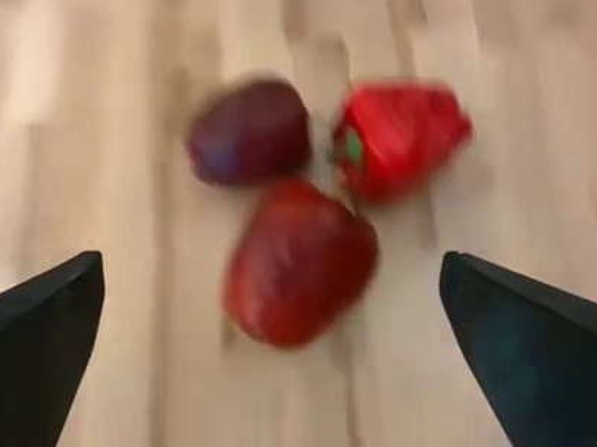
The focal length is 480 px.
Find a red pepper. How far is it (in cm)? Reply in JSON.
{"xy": [402, 130], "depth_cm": 24.7}
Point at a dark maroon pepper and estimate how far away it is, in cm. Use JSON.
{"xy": [249, 134], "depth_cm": 26.3}
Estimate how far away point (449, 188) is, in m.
0.290
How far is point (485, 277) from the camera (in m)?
0.090
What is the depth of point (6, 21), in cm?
39.7
